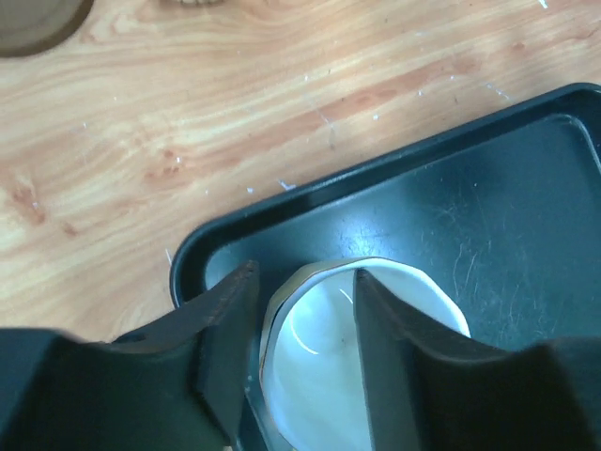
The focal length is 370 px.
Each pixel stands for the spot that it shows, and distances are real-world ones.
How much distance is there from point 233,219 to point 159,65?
0.394 feet

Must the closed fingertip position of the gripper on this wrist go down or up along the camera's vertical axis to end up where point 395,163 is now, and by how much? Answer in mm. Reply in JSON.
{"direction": "up", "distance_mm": 62}

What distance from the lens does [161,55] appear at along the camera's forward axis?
9.65 inches

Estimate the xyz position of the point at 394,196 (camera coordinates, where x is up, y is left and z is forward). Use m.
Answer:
(0.023, -0.062, 0.259)

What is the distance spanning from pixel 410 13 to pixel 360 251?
182mm

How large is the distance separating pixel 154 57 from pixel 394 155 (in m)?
0.17

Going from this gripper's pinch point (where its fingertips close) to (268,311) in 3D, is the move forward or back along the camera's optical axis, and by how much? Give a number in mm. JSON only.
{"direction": "forward", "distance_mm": 84}

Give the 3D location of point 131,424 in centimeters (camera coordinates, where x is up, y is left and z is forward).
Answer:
(-2.8, 2.5, 5.3)

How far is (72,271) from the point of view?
0.23 m

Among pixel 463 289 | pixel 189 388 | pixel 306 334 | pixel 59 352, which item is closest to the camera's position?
pixel 59 352

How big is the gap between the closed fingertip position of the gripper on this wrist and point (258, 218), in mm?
92

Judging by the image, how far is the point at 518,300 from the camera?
267mm

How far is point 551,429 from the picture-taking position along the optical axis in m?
0.03

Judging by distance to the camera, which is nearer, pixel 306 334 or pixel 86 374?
pixel 86 374

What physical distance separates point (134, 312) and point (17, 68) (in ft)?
0.57

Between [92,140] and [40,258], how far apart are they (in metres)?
0.08

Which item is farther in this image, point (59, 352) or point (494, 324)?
point (494, 324)

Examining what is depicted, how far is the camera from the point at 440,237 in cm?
26.2

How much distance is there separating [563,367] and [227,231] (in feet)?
0.70

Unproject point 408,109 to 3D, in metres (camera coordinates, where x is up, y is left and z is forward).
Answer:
(0.087, -0.074, 0.267)

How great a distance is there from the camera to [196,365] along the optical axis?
71mm

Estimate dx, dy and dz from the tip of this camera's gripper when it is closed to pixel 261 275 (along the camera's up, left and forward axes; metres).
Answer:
(-0.012, 0.029, 0.094)

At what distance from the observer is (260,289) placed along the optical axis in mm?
243

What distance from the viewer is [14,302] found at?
0.22 m

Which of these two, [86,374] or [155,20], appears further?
[155,20]

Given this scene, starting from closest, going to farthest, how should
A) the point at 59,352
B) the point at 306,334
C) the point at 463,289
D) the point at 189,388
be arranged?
the point at 59,352
the point at 189,388
the point at 306,334
the point at 463,289

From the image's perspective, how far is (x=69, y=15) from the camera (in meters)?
0.23
